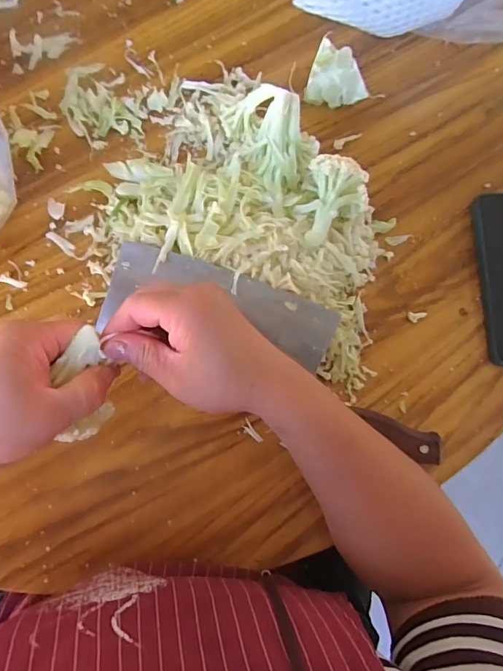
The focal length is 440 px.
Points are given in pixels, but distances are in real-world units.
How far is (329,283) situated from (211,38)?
0.277 metres

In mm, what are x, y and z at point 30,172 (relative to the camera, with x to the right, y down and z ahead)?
(-202, -146, 410)

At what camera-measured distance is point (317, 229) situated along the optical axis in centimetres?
37.1

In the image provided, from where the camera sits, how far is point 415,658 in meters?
0.255

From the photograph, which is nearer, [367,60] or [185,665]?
[185,665]

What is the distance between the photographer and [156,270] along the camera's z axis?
1.229ft

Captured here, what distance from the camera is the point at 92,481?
0.355 meters

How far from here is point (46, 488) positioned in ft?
1.148

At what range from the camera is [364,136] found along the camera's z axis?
441mm

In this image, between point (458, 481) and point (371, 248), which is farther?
point (458, 481)

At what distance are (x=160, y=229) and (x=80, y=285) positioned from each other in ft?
0.285

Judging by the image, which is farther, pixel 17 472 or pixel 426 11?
pixel 426 11

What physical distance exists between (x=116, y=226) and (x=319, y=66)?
0.228 meters

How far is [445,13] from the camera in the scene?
44.2 centimetres

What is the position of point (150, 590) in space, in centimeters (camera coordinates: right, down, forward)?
(-6.2, 15.6, 25.5)

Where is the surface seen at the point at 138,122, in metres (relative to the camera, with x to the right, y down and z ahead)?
(-0.106, -0.196, 0.426)

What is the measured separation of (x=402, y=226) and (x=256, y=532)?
0.307 metres

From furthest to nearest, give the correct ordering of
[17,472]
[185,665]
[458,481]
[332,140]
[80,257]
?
[458,481] → [332,140] → [80,257] → [17,472] → [185,665]

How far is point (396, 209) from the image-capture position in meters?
0.427

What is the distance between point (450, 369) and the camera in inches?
15.52

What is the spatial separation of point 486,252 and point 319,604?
1.067ft

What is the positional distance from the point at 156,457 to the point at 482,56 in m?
0.498

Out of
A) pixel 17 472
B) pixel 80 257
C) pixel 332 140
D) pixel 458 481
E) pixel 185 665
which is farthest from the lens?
pixel 458 481
